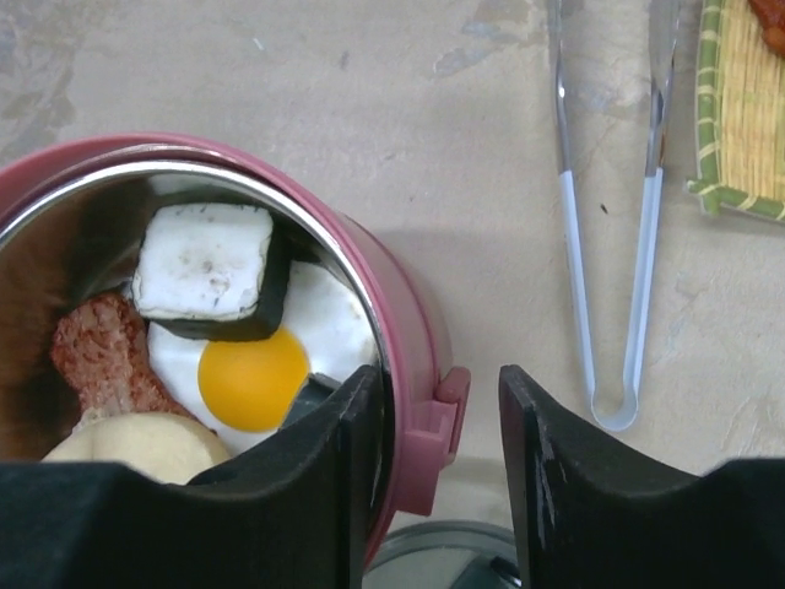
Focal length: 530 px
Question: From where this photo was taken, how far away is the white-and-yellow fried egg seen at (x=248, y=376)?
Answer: 18.1 cm

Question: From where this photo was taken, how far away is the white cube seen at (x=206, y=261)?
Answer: 16.5 cm

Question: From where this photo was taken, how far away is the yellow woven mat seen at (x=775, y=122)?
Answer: 27.0 cm

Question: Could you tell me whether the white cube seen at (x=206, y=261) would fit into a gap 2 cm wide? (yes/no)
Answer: No

